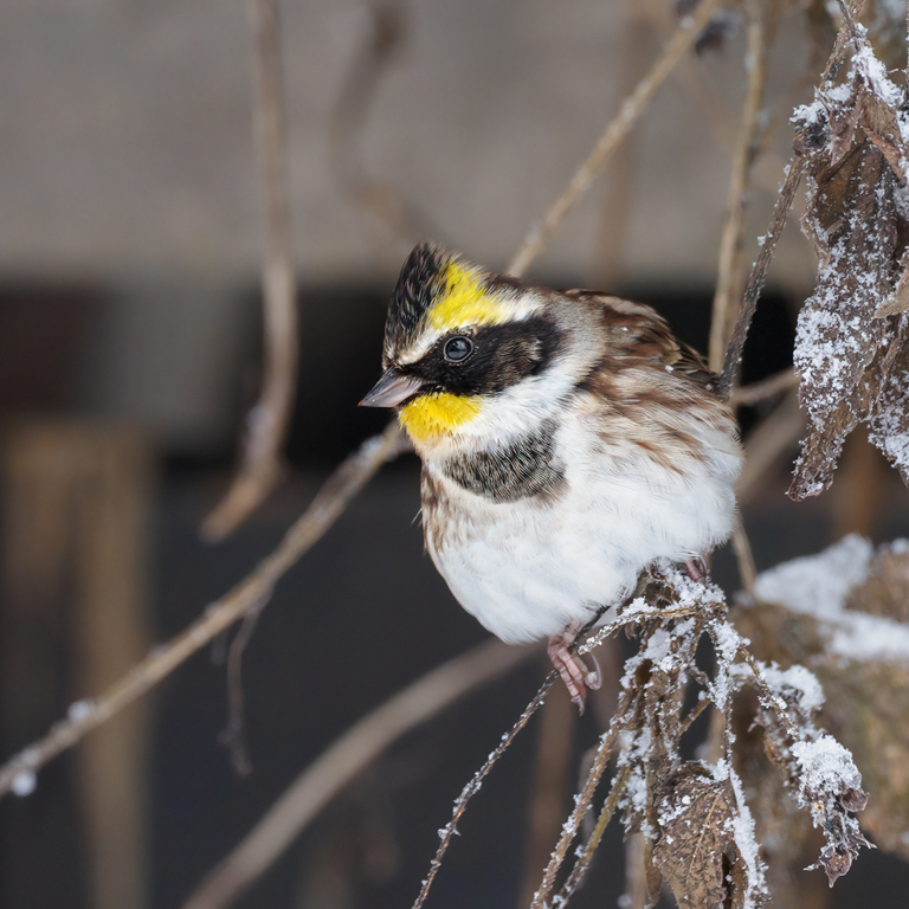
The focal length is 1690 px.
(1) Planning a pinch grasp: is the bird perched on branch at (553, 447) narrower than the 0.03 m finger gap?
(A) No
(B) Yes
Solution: (A)
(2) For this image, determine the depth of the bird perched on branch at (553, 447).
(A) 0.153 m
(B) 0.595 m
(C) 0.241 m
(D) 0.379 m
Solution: (D)
